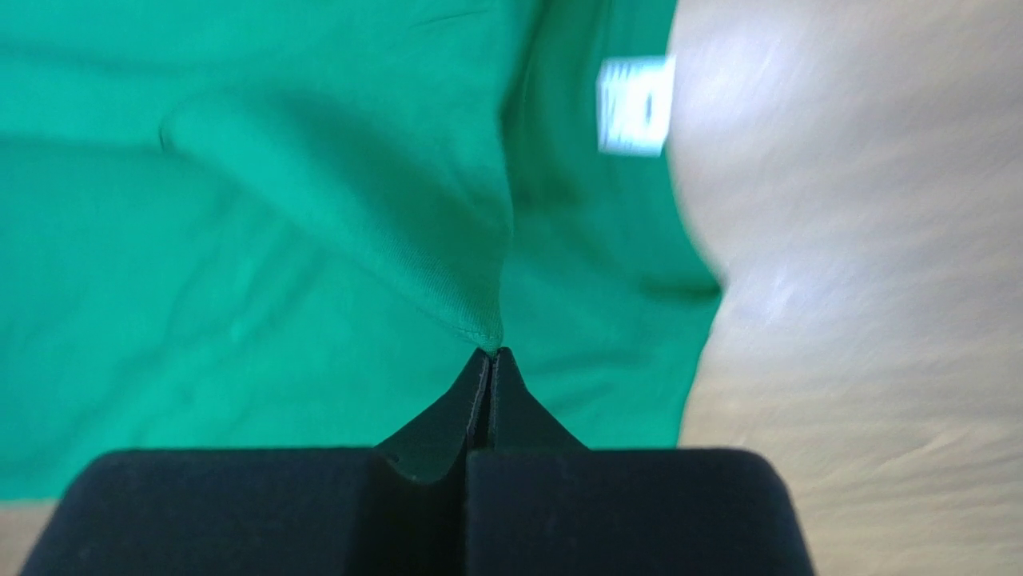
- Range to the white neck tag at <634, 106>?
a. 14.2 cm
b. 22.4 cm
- b
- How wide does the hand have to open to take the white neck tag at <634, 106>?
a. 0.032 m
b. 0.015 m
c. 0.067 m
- a
